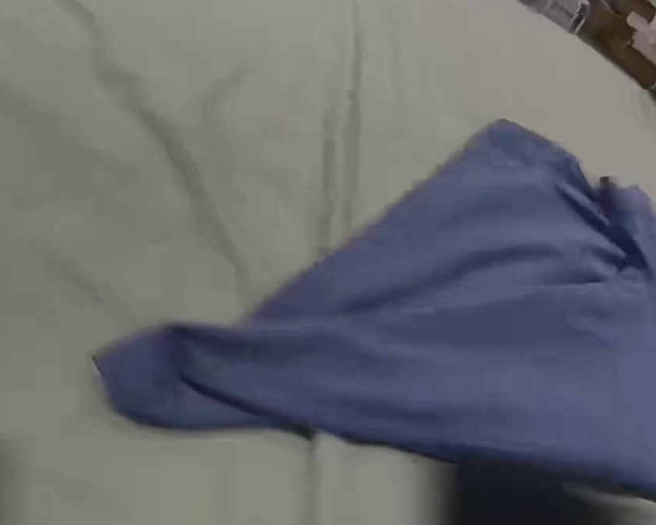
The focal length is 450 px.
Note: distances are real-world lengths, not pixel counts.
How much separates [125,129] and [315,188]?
4.75 inches

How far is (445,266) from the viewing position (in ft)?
0.918

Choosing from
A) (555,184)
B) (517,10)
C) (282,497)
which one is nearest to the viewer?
(282,497)

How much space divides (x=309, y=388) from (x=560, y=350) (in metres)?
0.197

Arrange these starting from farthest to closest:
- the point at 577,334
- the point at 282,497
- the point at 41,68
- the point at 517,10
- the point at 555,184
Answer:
the point at 517,10
the point at 555,184
the point at 577,334
the point at 41,68
the point at 282,497

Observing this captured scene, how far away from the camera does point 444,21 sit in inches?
22.47

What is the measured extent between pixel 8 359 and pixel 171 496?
8.9 centimetres

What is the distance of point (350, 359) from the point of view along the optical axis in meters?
0.219

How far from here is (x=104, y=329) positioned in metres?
0.175

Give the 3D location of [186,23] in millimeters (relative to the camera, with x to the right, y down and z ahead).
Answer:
(-107, -197, 317)

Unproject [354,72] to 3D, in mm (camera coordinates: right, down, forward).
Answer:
(29, -165, 373)

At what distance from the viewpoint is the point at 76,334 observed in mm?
169

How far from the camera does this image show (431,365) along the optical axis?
0.239 meters

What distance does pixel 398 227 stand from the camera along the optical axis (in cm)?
28.3

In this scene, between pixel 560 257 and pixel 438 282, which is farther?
pixel 560 257

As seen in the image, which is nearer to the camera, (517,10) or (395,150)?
(395,150)

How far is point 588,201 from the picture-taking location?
0.435 metres

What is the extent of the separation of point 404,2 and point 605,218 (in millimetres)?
374

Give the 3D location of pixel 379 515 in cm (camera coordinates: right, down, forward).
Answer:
(3.0, 11.7, 19.0)

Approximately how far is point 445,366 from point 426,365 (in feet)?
0.043

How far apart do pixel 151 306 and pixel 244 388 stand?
0.056 meters

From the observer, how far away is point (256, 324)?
0.677 ft

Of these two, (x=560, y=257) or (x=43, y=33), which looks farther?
(x=560, y=257)
